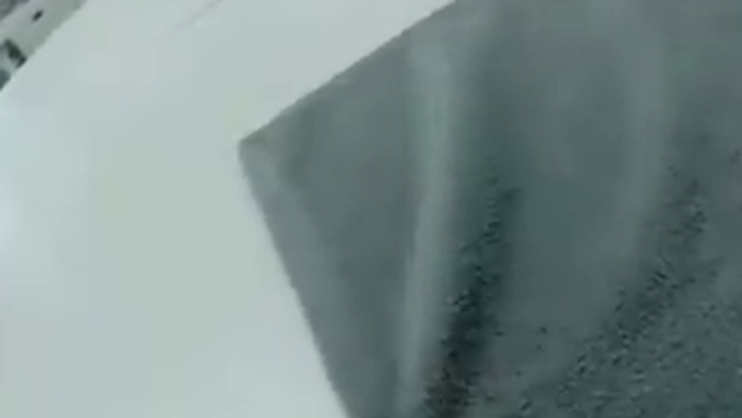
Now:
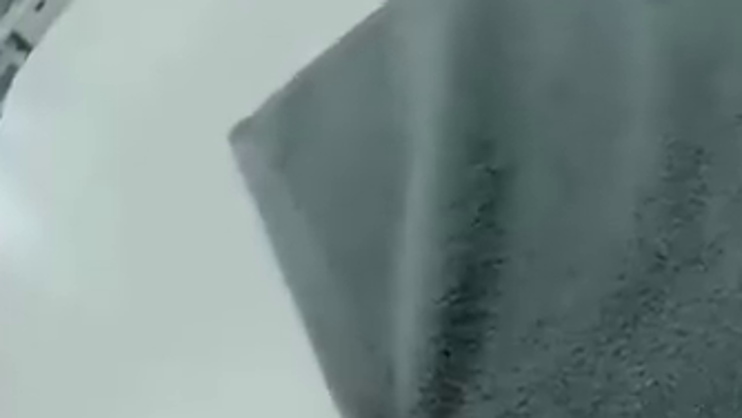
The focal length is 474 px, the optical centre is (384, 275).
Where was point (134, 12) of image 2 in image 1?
[109, 50]
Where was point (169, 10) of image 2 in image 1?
[137, 56]
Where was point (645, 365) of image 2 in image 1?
moved
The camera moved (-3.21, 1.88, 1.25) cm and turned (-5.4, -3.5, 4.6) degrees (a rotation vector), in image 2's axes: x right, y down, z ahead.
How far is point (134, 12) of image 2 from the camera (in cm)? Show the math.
Match in image 1: (109, 50)
Lens distortion: too large to triangulate
Depth by eye: about 40.9 cm
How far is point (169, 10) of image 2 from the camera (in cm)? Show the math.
Match in image 1: (137, 56)
Lens distortion: too large to triangulate
Depth by eye: about 34.7 cm
